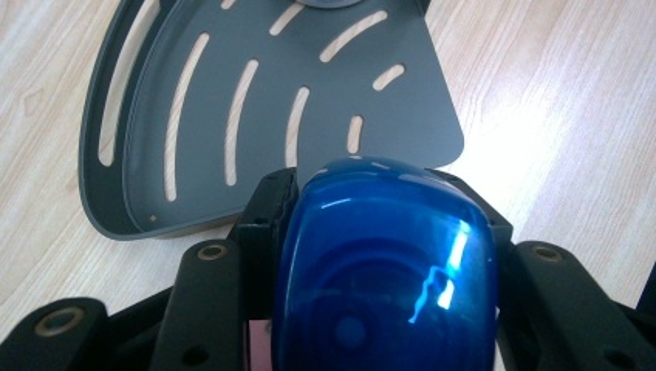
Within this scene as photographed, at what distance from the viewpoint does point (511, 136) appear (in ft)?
0.712

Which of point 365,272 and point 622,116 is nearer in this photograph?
point 365,272

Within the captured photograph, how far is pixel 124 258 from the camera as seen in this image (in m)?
0.216

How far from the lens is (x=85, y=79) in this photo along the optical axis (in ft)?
0.761

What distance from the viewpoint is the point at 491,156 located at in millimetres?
216

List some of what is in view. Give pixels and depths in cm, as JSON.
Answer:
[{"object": "blue-capped jar", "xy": [384, 271], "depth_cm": 6.6}]

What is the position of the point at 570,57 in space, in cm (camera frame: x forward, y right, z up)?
(22.2, 16.1, 8.5)

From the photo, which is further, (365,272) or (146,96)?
(146,96)

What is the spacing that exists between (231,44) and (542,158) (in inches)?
8.65

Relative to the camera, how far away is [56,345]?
51 millimetres

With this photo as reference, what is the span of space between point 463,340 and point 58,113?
281 millimetres

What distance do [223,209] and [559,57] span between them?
0.244 meters

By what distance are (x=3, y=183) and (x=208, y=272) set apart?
0.825ft

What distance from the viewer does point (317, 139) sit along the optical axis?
0.220 meters

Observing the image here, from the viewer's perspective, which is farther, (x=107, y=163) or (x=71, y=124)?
(x=71, y=124)

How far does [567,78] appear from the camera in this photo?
220 millimetres

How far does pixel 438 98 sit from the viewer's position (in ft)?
0.723

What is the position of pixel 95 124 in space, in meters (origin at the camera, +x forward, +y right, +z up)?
(0.191, -0.134, 0.035)
